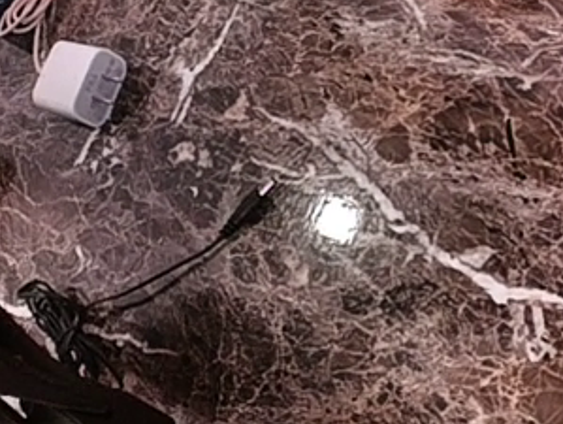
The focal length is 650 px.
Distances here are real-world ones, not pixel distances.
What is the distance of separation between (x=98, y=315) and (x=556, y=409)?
0.740 ft

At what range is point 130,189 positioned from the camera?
33.4 cm

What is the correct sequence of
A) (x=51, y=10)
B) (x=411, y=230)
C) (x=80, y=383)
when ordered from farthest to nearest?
(x=51, y=10), (x=411, y=230), (x=80, y=383)

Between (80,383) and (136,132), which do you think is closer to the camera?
(80,383)

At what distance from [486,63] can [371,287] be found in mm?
105

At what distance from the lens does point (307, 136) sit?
28.9cm

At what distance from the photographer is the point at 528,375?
0.719 feet

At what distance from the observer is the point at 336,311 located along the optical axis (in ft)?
0.860

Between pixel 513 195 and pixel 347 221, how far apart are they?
0.070 meters

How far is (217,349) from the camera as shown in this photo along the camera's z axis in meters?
0.286

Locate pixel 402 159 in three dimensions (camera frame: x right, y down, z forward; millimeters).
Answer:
(50, -22, 264)

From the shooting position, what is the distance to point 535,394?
8.50 inches

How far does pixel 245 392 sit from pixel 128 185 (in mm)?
128

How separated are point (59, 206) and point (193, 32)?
12.4 cm

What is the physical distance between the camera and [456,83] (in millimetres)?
259

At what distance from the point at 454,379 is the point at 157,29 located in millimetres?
249

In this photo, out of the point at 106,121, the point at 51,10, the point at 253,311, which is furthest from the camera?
the point at 51,10

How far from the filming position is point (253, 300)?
0.927ft

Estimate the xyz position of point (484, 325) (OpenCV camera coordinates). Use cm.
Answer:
(7.6, 4.3, 23.2)

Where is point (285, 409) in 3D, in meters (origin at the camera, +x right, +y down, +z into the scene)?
(0.000, 0.083, 0.263)

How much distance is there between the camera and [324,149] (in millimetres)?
283

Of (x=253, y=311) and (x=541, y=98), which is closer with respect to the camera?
(x=541, y=98)

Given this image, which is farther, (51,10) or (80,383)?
(51,10)
